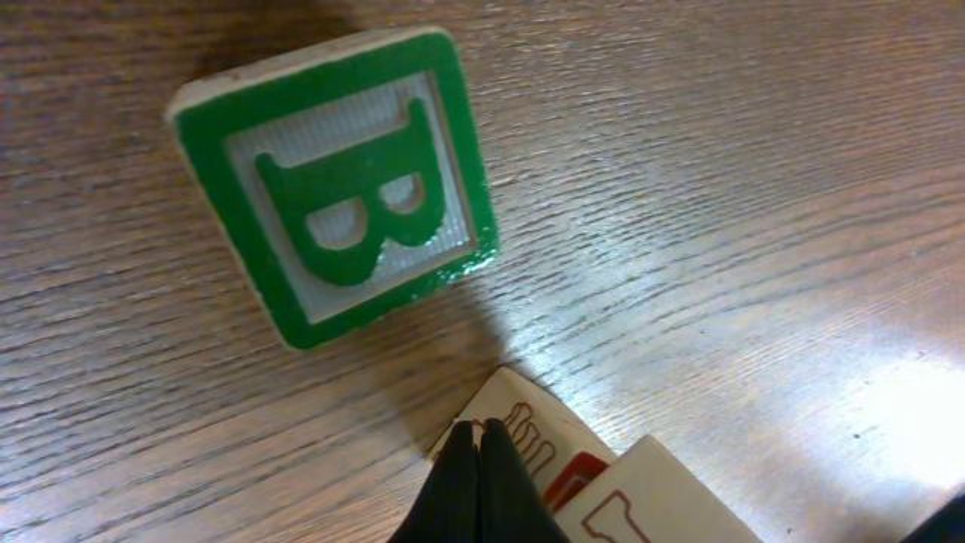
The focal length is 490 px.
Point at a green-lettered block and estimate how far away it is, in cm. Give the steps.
Pixel: (326, 133)
Edges: (224, 226), (471, 118)
Apparent span = sqrt((471 - 224)**2 + (226 - 118)**2) = 270 px
Physical span ~ 2.9 cm
Depth = focal length * physical span / apparent span = 490 * 2.9 / 270 = 5.3 cm
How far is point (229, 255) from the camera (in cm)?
7.9
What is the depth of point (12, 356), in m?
0.07
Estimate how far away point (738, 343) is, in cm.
16.1
